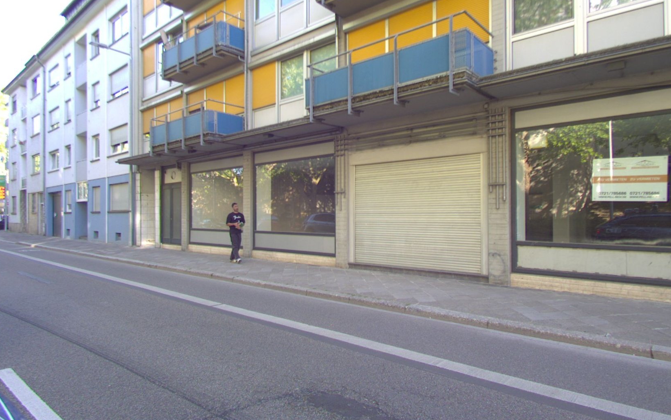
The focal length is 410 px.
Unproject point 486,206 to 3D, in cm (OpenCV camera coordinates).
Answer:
(302, -7, 822)

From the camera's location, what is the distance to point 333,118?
31.3 ft

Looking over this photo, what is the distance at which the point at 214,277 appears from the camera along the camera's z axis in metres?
10.2

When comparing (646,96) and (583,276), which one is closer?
(646,96)

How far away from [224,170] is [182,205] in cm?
291

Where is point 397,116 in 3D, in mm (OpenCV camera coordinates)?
(1431, -2087, 9384)

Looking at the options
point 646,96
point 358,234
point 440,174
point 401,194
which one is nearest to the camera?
point 646,96

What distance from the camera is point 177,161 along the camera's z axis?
15.9 m

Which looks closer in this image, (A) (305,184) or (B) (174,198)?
(B) (174,198)

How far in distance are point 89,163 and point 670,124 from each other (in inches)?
983

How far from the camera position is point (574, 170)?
12.1 meters

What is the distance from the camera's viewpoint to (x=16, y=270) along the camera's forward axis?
1197cm

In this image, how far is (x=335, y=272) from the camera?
9862mm

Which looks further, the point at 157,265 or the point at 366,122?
the point at 157,265

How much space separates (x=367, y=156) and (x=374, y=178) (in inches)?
22.9

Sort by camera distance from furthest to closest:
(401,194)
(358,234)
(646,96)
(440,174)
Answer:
(358,234) → (401,194) → (440,174) → (646,96)

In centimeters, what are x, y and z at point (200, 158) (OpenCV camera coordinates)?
(-498, -183, 1492)

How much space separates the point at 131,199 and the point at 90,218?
6120mm

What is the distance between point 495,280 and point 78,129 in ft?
82.9

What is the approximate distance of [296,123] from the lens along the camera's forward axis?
10240 millimetres

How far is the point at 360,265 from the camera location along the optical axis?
1019 cm

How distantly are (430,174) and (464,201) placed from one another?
970 millimetres

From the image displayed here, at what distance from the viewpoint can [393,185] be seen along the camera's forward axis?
9.61 m
